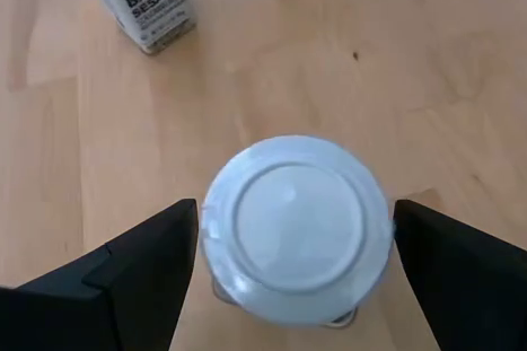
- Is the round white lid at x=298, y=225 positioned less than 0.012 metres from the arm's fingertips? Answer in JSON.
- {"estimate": false}
